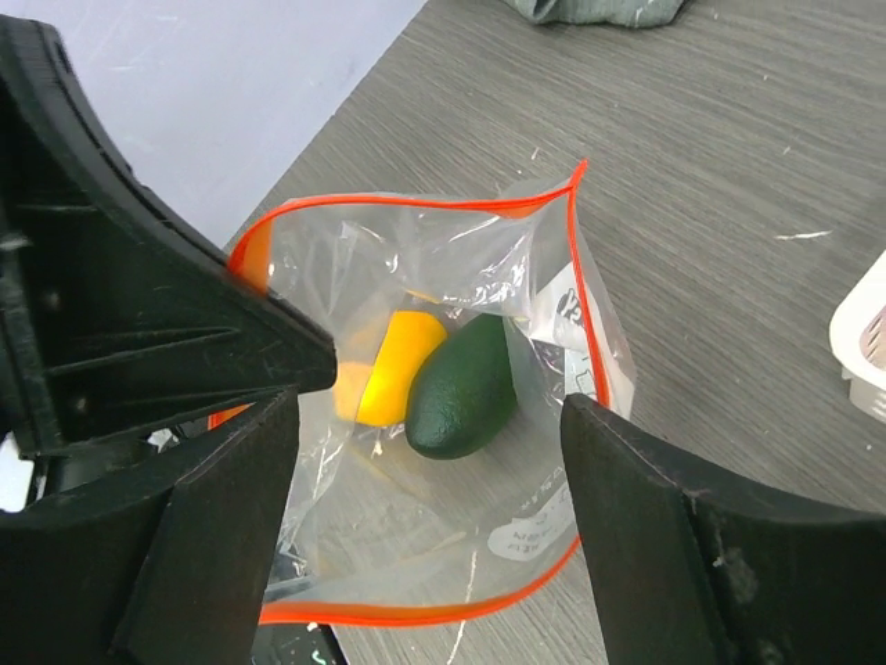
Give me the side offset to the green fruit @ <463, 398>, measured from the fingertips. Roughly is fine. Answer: Roughly 2 centimetres to the right for the green fruit @ <463, 398>.
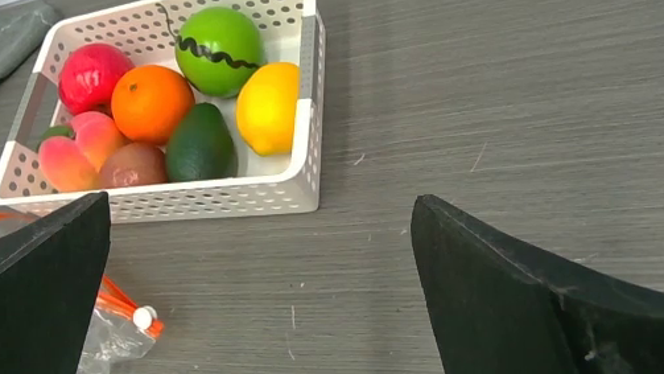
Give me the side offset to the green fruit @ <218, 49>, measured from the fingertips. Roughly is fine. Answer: Roughly 4 centimetres to the left for the green fruit @ <218, 49>.
